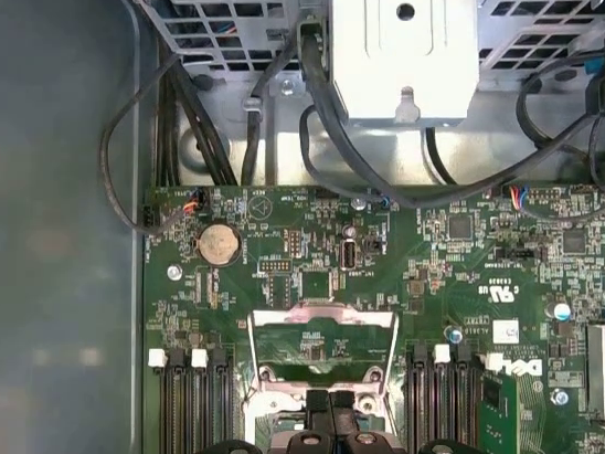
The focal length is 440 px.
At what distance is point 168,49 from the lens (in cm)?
21.5

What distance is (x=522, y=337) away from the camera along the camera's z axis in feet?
0.715

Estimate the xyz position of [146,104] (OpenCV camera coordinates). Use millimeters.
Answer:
(-82, -64, 230)

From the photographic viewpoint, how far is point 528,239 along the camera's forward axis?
0.720ft

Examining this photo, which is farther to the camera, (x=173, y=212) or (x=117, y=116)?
(x=173, y=212)

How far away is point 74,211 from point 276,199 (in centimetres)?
9.5

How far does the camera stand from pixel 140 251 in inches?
8.80

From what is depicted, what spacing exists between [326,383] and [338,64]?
14.2 centimetres

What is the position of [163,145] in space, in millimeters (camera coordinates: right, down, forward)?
(-76, -45, 242)

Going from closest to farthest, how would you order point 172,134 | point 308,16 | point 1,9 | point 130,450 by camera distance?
point 1,9
point 308,16
point 130,450
point 172,134

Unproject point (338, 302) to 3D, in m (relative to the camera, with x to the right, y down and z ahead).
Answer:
(0.018, 0.038, 0.221)

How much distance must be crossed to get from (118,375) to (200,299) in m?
0.051

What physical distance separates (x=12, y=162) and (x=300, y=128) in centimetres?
12.1

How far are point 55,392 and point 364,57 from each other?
0.156m

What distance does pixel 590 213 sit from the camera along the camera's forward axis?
0.219m

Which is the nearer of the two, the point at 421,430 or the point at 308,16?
the point at 308,16

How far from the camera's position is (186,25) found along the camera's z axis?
0.619ft

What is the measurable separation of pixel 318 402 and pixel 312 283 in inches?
3.14

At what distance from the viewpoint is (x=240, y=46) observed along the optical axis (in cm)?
20.8

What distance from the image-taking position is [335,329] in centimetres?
21.6

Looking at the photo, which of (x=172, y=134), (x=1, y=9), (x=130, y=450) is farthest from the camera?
(x=172, y=134)

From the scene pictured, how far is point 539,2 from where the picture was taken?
17.1 cm
